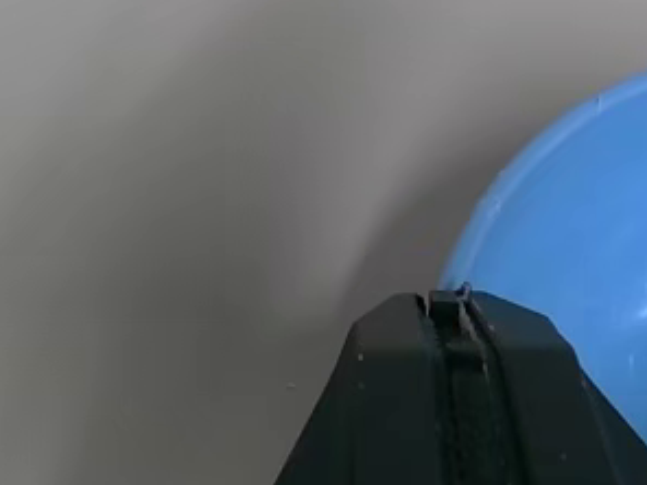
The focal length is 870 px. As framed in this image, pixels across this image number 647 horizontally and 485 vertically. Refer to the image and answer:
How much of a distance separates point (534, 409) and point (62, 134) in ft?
0.40

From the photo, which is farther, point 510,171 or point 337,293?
point 337,293

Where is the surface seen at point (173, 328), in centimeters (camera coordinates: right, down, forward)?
(-2.6, 1.5, 15.3)

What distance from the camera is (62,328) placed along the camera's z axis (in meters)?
0.15

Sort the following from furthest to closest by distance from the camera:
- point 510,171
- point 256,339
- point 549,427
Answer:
point 256,339
point 510,171
point 549,427

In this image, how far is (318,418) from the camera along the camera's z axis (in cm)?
7.2

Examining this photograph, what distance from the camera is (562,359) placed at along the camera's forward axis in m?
0.07

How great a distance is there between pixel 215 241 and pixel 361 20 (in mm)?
63

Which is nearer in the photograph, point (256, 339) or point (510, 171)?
point (510, 171)

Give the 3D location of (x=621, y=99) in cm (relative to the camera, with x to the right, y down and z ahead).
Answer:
(4.1, -1.9, 11.5)

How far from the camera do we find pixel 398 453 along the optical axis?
0.07 meters

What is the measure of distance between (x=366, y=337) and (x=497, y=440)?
0.052 feet

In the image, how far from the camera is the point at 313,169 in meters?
0.17

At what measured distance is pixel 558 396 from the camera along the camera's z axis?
0.230 feet

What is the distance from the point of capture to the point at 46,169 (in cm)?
16.1

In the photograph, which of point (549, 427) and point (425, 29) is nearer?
point (549, 427)

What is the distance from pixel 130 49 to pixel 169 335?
61mm

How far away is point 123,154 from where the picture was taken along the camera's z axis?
166mm

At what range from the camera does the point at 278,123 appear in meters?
0.17

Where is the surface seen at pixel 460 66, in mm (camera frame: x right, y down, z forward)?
(30, -39, 190)

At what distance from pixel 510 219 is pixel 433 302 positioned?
27mm

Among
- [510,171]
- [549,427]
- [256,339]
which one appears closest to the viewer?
[549,427]
